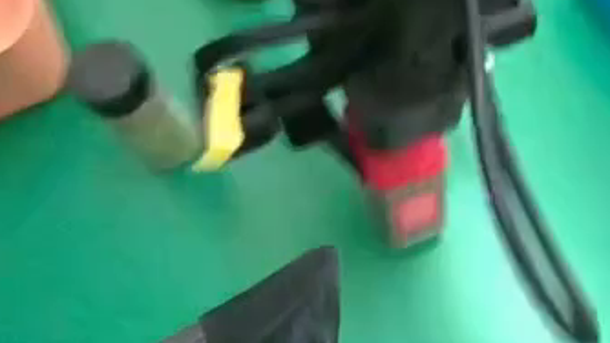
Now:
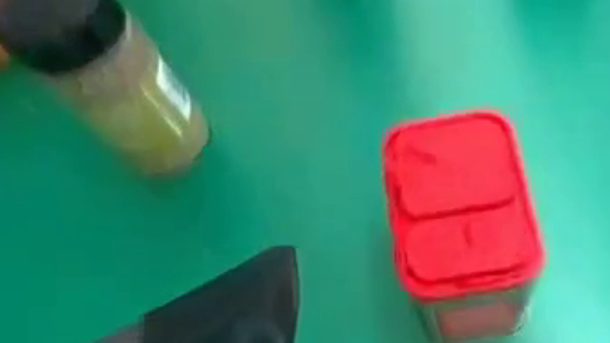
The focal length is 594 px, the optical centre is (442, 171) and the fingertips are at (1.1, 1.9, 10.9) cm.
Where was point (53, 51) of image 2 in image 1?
[122, 103]
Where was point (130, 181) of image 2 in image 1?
[153, 177]
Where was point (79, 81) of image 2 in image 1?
[131, 117]
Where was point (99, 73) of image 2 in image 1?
[141, 110]
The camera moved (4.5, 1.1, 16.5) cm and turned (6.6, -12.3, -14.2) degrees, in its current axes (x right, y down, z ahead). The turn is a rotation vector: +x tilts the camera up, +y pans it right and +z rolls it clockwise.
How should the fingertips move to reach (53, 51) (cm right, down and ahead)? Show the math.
Same point in image 1: (122, 103)
Lens distortion: small
Without the rotation = (122, 103) rotated by (-6.6, 12.3, 14.2) degrees = (289, 120)
Parallax in x = 289 - 53 = 236 px
Pixels from centre = 289 - 442 = -153 px
Depth = (focal length × move right - pixels from centre × move ahead) / parallax = (594 × 4.5 - (-153) × 16.5) / 236 = (2673 - (-2524.5)) / 236 = 5197.5 / 236 = 22.0 cm
Right of the camera ≈ -14.6 cm
Down from the camera ≈ -4.5 cm
Offset = (right, down, depth) - fingertips = (-14.6, -4.5, 22.0) - (1.1, 1.9, 10.9) = (-15.7, -6.4, 11.1) cm
Between the fingers? no
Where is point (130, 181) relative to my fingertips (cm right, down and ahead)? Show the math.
Same point in image 1: (153, 177)
Lens distortion: small
Without the rotation = (153, 177) rotated by (-6.6, 12.3, 14.2) degrees = (295, 191)
Parallax in x = 295 - 130 = 165 px
Pixels from centre = 295 - 442 = -147 px
Depth = (focal length × move right - pixels from centre × move ahead) / parallax = (594 × 4.5 - (-147) × 16.5) / 165 = (2673 - (-2425.5)) / 165 = 5098.5 / 165 = 30.9 cm
Right of the camera ≈ -16.4 cm
Down from the camera ≈ 0.5 cm
Offset = (right, down, depth) - fingertips = (-16.4, 0.5, 30.9) - (1.1, 1.9, 10.9) = (-17.5, -1.4, 20.0) cm
Between the fingers? no
